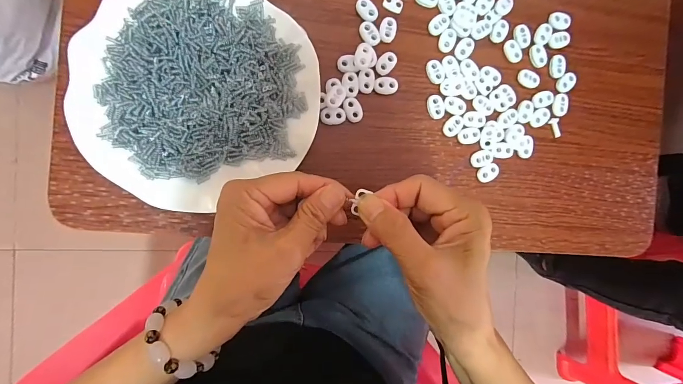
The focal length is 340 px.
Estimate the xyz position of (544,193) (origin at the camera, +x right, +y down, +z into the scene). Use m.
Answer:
(0.210, 0.002, 0.354)

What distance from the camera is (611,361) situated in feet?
2.648

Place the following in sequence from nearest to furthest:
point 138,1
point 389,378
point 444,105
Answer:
1. point 138,1
2. point 444,105
3. point 389,378

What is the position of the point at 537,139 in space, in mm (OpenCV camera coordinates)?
(198, -53, 345)

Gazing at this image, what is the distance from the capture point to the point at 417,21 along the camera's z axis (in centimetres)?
32.5

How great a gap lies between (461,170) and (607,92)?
183mm

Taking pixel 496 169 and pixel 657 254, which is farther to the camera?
pixel 657 254

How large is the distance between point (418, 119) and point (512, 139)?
0.308 ft

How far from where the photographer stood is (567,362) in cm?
91.4

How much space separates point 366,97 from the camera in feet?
1.035

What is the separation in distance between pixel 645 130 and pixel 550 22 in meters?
0.157

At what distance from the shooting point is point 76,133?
0.841 feet

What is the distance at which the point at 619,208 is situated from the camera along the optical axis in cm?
36.9

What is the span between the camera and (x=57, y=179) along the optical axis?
27.6cm

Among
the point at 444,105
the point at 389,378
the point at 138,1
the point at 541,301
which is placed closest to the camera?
the point at 138,1

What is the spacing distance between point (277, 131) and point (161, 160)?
0.311 feet

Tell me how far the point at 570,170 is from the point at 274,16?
327 mm

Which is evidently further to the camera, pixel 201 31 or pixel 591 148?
pixel 591 148

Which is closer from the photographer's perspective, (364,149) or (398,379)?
(364,149)

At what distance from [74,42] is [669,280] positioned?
2.506 feet

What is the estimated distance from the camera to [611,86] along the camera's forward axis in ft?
1.178

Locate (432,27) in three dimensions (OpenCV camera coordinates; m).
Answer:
(0.086, -0.156, 0.324)

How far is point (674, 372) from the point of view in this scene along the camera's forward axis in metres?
0.968
